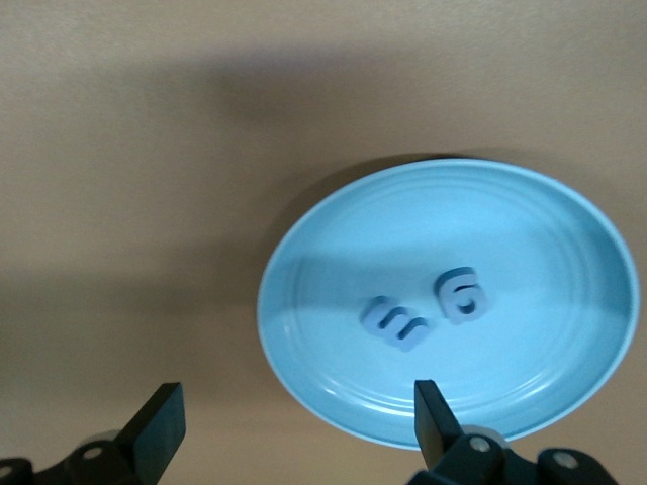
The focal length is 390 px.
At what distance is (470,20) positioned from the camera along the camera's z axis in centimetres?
16.5

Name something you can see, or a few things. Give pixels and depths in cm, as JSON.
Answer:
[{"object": "blue plate", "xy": [334, 254], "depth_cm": 21.8}]

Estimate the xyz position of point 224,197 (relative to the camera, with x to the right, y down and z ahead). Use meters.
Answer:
(-0.056, -0.026, 0.216)

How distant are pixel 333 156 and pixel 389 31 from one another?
61 mm

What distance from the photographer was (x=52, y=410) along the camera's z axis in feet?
1.076

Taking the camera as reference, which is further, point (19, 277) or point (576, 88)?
point (19, 277)

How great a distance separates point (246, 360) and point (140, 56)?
19.6 cm

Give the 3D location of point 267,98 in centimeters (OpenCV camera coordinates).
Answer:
(-2.8, -7.1, 18.9)

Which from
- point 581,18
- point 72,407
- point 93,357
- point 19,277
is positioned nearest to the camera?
point 581,18

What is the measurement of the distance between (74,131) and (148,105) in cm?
4.7

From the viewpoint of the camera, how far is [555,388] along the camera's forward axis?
23.3cm

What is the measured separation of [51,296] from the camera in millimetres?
266

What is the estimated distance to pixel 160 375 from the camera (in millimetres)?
291

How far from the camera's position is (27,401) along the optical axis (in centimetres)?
32.5

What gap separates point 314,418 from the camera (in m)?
0.295

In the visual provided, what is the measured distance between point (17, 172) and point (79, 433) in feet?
0.793

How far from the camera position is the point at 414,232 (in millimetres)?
209

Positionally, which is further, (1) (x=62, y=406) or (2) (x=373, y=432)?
(1) (x=62, y=406)
